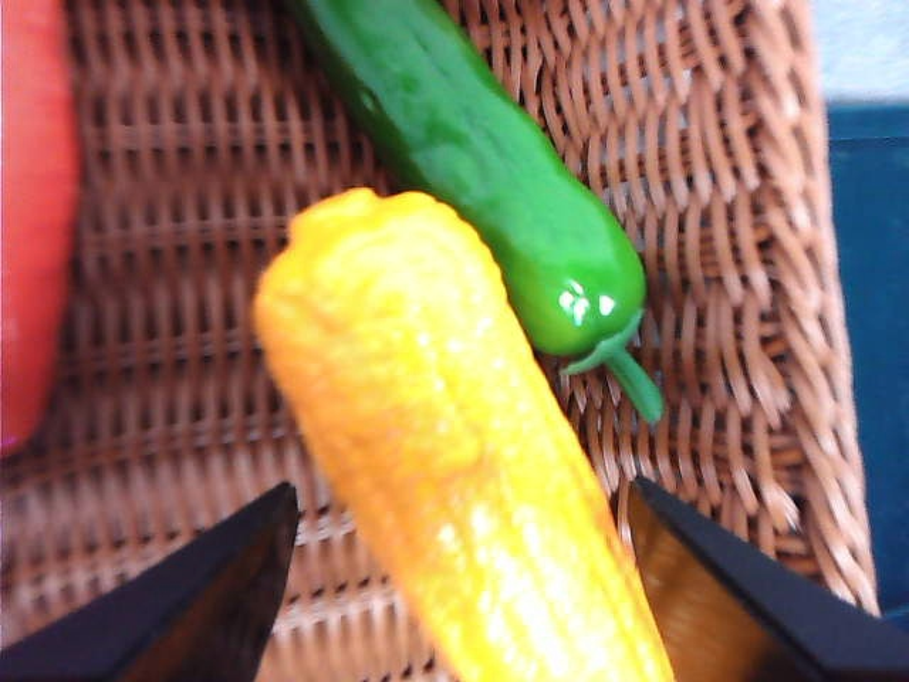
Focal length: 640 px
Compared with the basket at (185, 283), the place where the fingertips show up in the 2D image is lower.
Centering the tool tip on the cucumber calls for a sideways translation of 0.1 in right.
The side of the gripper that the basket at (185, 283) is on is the left.
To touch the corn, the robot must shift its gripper 0.2 in left, 0.4 in up and 0.3 in back.
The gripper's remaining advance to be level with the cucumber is 1.4 in.
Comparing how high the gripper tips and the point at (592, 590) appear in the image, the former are higher.
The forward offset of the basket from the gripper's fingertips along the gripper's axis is 1.5 in.
